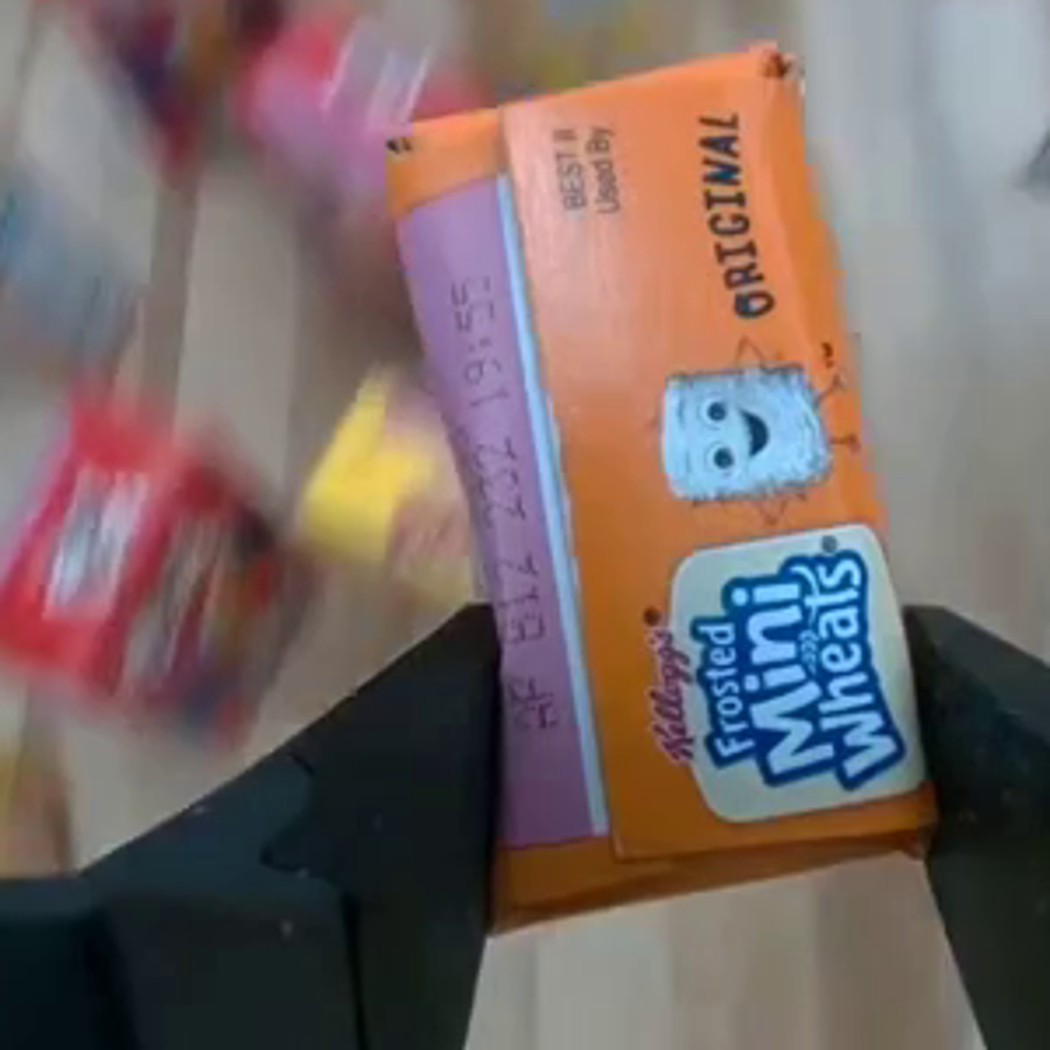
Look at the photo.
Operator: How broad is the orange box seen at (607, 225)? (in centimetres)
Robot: 3.1 cm
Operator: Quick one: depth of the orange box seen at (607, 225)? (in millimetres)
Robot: 91 mm
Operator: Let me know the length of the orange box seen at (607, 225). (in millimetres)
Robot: 64 mm
